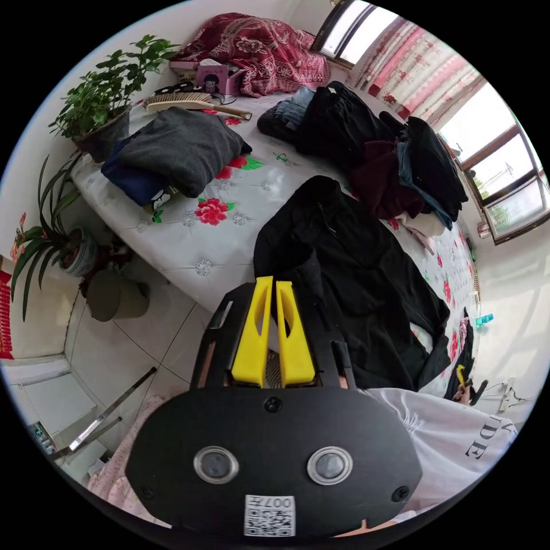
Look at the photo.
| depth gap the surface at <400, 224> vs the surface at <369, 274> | 17 centimetres. |
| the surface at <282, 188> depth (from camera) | 42 centimetres. |
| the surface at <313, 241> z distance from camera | 36 centimetres. |
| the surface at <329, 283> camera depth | 35 centimetres. |
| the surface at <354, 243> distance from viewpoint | 39 centimetres. |
